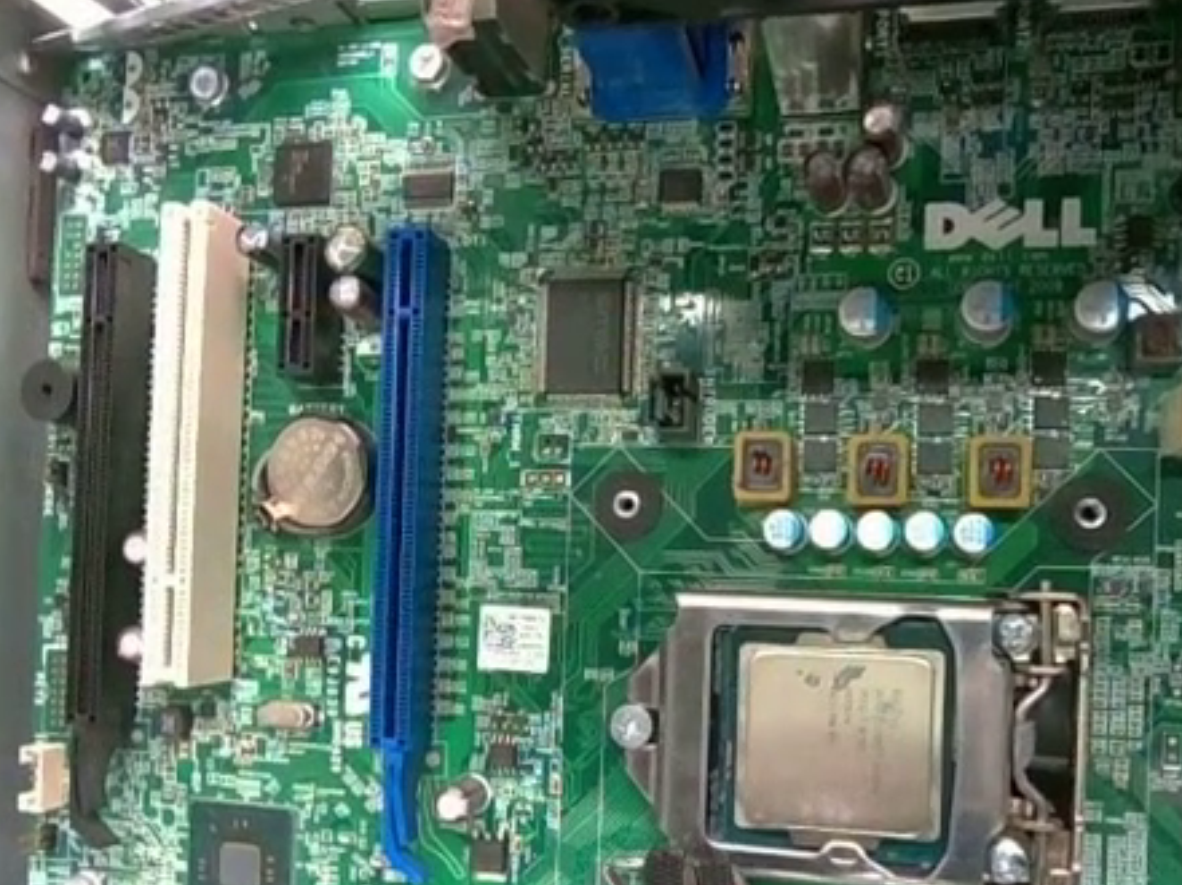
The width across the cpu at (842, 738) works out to 1.3 inches.
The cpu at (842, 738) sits 6.7 inches from the camera.
